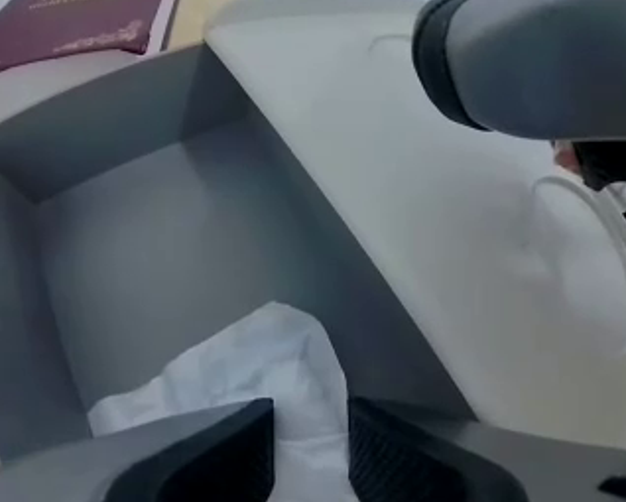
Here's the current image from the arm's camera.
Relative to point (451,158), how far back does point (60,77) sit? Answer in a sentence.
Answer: With point (451,158) set to zero depth, point (60,77) sits at 2.4 centimetres.
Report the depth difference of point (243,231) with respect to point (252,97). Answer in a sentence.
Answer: Point (243,231) sits deeper in the scene than point (252,97), by 4.2 centimetres.
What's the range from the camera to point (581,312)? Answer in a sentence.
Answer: The depth at point (581,312) is 9.2 centimetres.
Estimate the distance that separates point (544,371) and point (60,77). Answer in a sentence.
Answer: The 3D distance between point (544,371) and point (60,77) comes to 27.4 centimetres.
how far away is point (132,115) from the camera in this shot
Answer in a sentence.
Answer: The camera's distance to point (132,115) comes out to 12.3 centimetres.
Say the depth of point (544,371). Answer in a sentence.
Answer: The estimated depth of point (544,371) from the camera is 7.9 centimetres.
